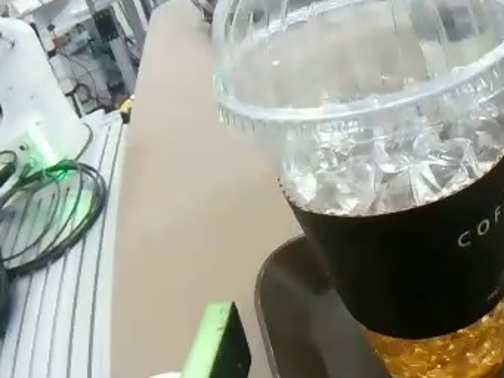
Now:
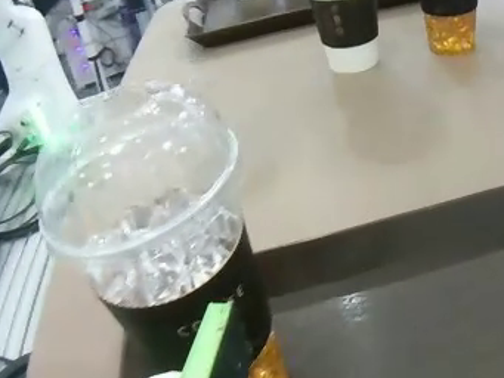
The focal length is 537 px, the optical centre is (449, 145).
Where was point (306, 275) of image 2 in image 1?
hidden
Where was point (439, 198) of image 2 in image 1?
out of view
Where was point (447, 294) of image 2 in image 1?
out of view
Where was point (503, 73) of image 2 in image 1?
out of view
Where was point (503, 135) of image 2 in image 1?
out of view
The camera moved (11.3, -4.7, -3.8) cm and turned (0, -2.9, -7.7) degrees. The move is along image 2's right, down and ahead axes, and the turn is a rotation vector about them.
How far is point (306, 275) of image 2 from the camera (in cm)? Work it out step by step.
Same point in image 1: hidden, so can't triangulate
Estimated depth ≈ 33.3 cm
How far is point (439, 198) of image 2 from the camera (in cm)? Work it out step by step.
Same point in image 1: out of view, so can't triangulate
Estimated depth ≈ 40.7 cm
